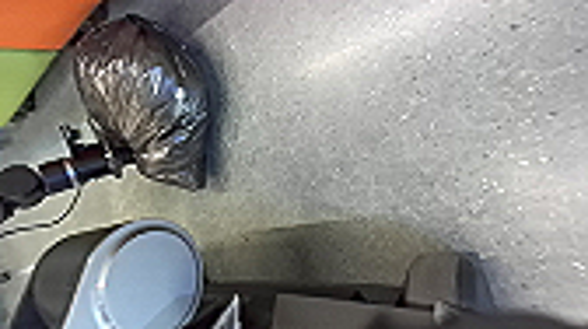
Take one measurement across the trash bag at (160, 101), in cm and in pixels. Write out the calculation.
Real size: about 21.5 cm
Edges: (85, 101), (204, 101)
Apparent size = 204 - 85 = 119 px
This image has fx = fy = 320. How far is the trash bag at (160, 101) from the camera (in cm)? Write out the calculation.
Depth = focal length * real size / apparent size = 320 * 21.5 / 119 = 57.8 cm
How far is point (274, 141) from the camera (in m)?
0.558
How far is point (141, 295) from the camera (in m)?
0.317
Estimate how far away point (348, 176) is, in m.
0.489
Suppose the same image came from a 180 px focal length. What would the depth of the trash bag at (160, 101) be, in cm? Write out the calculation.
Depth = focal length * real size / apparent size = 180 * 21.5 / 119 = 32.5 cm
